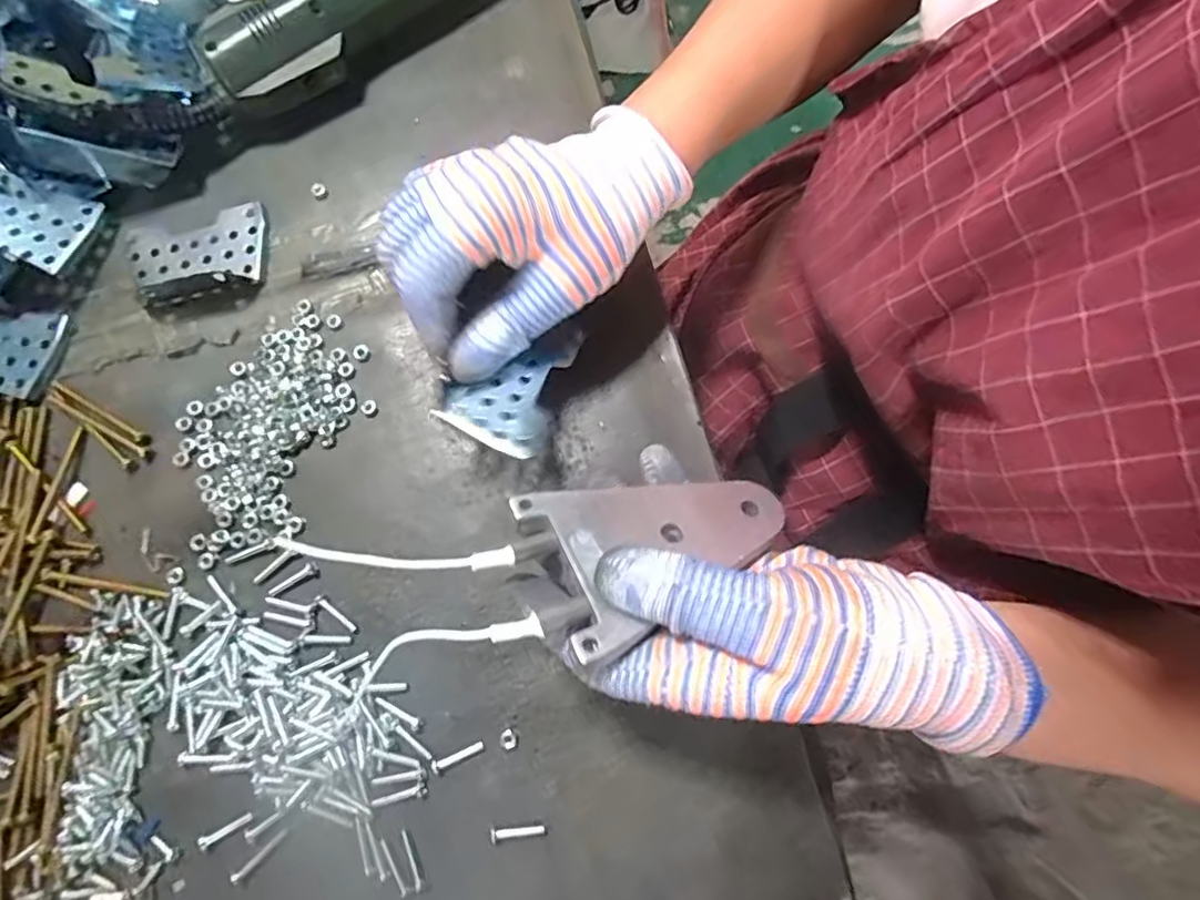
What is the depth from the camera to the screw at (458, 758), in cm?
26.8
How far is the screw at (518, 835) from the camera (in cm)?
26.1
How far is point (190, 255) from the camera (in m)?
0.306
